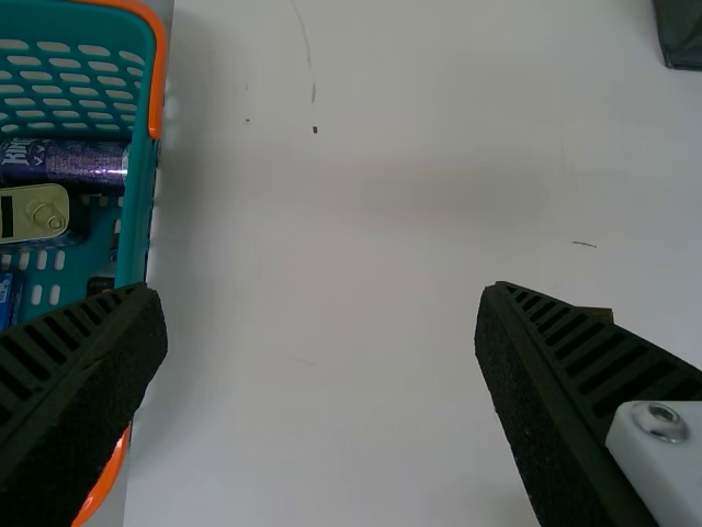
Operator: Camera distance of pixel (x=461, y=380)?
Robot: 339 millimeters.
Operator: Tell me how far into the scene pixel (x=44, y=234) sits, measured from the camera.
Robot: 414 millimeters.
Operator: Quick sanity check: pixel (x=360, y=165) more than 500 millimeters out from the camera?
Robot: No.
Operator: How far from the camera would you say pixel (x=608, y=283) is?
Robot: 374 millimeters.
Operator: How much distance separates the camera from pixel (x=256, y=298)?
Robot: 335 millimeters.
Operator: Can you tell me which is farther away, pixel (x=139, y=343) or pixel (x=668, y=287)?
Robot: Pixel (x=668, y=287).
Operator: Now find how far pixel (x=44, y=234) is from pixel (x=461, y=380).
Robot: 413 millimeters.
